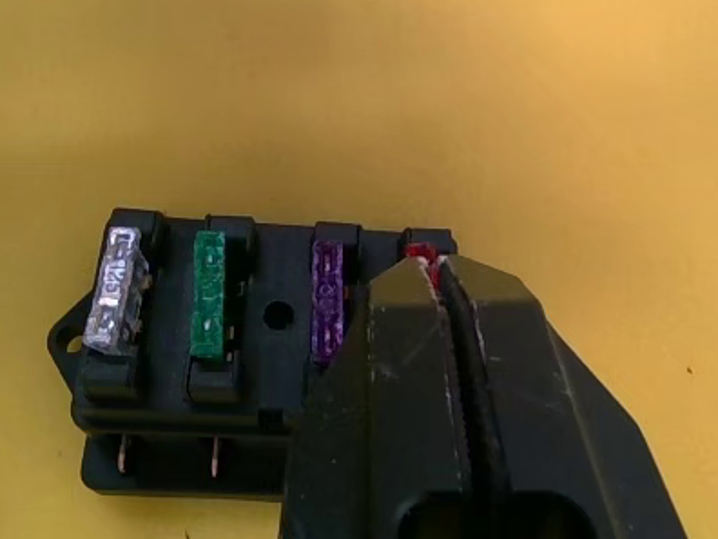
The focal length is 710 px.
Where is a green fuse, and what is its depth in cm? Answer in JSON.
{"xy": [209, 244], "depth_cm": 12.1}
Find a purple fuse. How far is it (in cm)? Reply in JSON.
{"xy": [325, 253], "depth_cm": 12.4}
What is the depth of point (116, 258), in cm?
12.0
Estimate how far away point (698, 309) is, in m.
0.14
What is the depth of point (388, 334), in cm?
7.2
